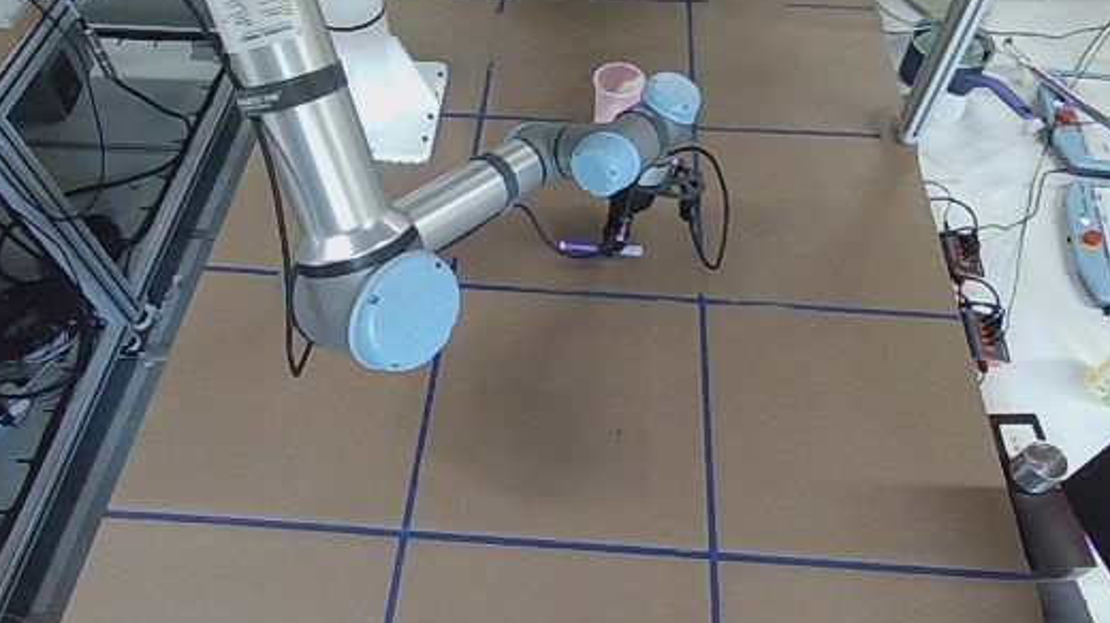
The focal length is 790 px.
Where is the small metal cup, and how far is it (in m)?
(1038, 468), 1.088 m
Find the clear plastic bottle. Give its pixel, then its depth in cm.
(1108, 382), 122.3 cm
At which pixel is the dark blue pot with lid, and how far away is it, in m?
(970, 75), 1.629 m
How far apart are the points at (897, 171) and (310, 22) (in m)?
1.111
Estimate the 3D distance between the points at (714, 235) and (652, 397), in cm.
33.2
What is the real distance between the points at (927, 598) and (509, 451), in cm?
56.1
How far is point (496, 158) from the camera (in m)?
1.008
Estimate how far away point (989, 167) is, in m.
1.556
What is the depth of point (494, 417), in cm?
112.3
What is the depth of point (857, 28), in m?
1.638
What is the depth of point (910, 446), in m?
1.096
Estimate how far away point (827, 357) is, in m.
1.184
